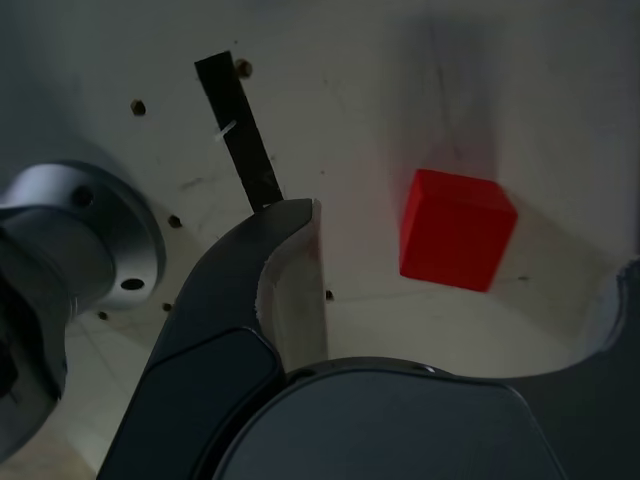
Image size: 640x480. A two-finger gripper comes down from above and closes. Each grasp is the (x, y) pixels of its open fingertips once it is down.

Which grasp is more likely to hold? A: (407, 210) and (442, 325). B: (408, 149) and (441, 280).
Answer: B

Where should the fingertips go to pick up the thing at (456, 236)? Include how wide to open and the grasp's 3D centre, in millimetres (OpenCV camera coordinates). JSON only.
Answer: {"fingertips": [[432, 286], [470, 136]], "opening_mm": 80, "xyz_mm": [64, -11, 189]}

